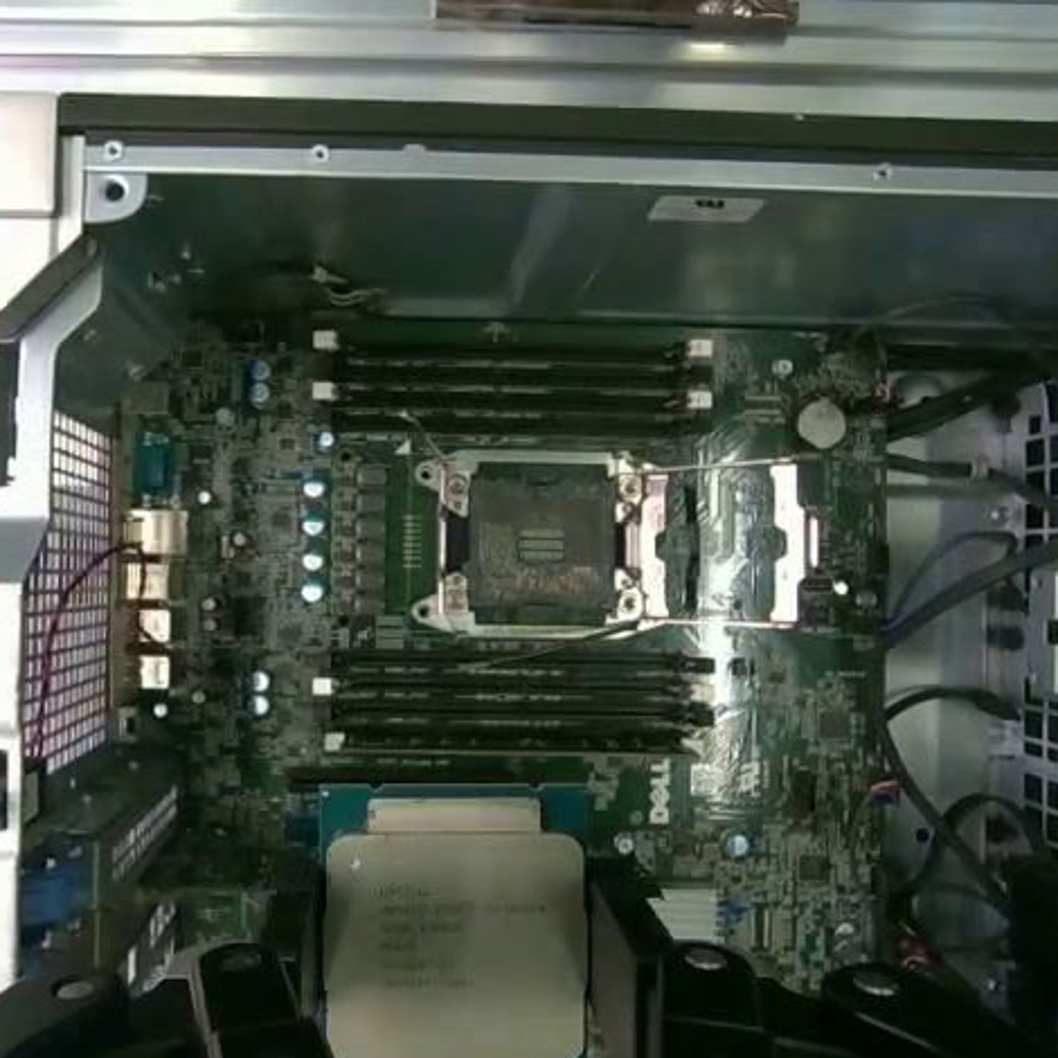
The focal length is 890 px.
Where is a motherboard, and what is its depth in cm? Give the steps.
Location: (460, 557)
Opposite edges: (127, 640), (879, 660)
Apparent size = √((879 − 127)² + (660 − 640)²) = 752 px
Actual size ≈ 29.8 cm
Distance = focal length × actual size ÷ apparent size = 890 × 29.8 ÷ 752 = 35.3 cm
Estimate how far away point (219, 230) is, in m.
0.264
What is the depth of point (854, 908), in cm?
36.1
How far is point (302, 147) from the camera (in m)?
0.215
